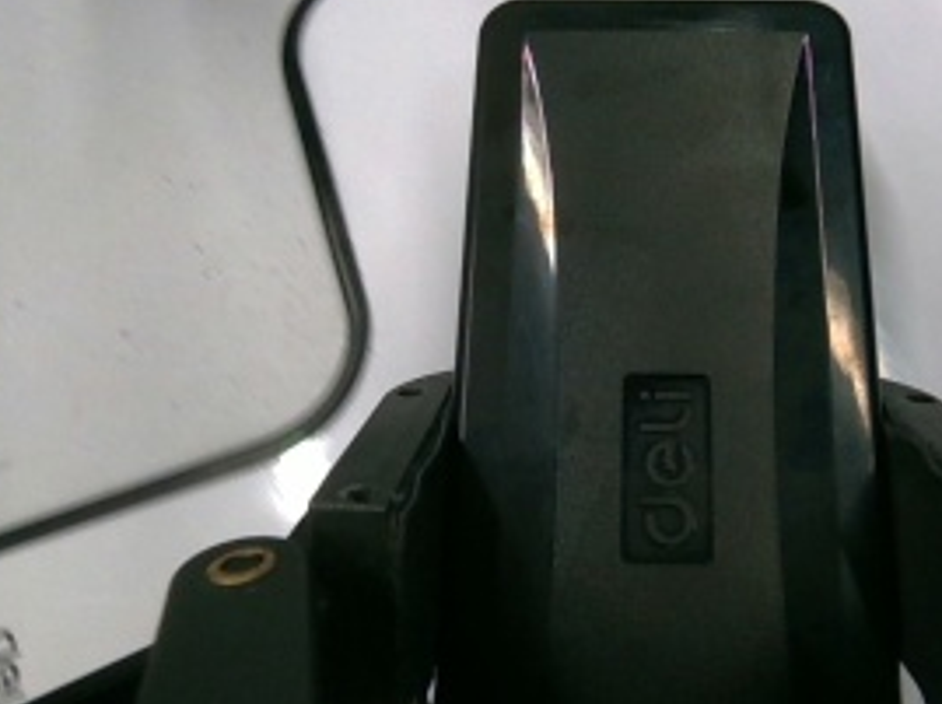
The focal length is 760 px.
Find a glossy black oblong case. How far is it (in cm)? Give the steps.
Position in the image: (667, 625)
Opposite edges: (456, 394), (873, 394)
Apparent size = 873 - 456 = 417 px
Real size ≈ 4.3 cm
Depth = focal length * real size / apparent size = 760 * 4.3 / 417 = 7.8 cm
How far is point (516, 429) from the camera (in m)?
0.078
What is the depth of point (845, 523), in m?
0.074
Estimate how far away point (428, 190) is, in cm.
12.8
